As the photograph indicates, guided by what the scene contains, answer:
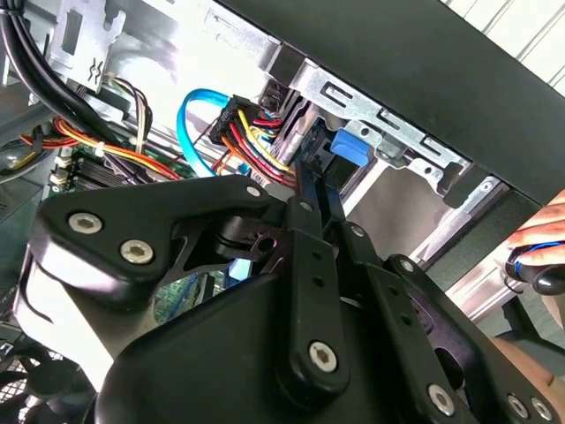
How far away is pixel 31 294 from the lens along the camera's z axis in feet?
0.248

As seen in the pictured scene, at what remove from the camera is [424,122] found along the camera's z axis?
131 mm

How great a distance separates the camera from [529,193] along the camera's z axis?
0.478 feet

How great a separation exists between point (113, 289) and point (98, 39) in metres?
0.212

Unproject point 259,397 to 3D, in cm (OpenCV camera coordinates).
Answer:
(-0.4, 3.3, 6.0)

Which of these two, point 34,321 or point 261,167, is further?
point 261,167

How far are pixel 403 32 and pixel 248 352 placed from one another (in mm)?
109

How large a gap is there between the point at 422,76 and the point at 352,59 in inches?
1.01

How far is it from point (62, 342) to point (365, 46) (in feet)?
0.395

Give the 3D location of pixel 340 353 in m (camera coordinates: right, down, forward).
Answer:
(0.011, 0.028, 0.067)

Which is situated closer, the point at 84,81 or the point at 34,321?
the point at 34,321

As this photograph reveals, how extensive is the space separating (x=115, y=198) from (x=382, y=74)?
0.096 meters

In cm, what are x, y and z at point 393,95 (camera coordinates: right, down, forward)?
(4.0, -4.1, 12.5)

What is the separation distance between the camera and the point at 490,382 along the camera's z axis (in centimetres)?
8.2

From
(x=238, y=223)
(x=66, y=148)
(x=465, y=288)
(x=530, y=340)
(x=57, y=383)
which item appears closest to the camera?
(x=238, y=223)

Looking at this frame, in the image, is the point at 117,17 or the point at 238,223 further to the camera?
the point at 117,17

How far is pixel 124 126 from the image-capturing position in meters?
0.302

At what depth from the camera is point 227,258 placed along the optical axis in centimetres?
11.4

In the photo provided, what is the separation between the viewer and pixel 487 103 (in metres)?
0.126

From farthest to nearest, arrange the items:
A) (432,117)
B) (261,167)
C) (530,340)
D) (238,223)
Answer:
(530,340) → (261,167) → (432,117) → (238,223)

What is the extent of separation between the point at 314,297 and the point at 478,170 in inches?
4.21

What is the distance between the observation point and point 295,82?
127 mm

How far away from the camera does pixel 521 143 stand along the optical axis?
134 mm
